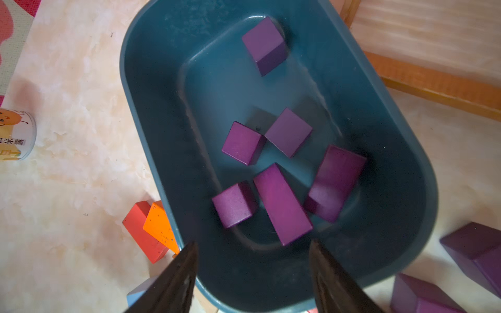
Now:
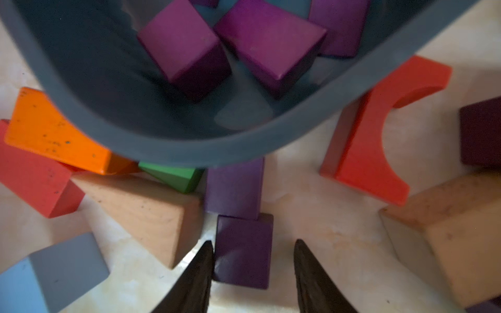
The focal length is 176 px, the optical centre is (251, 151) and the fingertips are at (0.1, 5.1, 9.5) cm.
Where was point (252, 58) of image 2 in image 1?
[270, 218]
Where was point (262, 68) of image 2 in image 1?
[275, 231]
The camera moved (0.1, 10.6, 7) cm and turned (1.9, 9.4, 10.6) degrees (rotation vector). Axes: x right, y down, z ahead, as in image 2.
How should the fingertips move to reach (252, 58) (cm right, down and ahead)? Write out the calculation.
In image 1: (270, 218)
Lens distortion: small, but non-square pixels can throw off triangulation
Depth ≈ 9.0 cm
Right of the camera ≈ 0.1 cm
Down from the camera ≈ -4.4 cm
Offset = (right, down, depth) - fingertips = (0.1, -4.4, 9.0) - (0.1, 5.1, 9.5) = (0.0, -9.5, -0.5) cm
If I closed now, would that point be between the fingertips? no
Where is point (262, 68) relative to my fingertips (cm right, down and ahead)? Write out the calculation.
In image 1: (275, 231)
Lens distortion: small, but non-square pixels can throw off triangulation
Depth ≈ 8.7 cm
Right of the camera ≈ 0.6 cm
Down from the camera ≈ -3.8 cm
Offset = (right, down, depth) - fingertips = (0.6, -3.8, 8.7) - (0.1, 5.1, 9.5) = (0.5, -8.9, -0.8) cm
If I closed now, would that point be between the fingertips? no
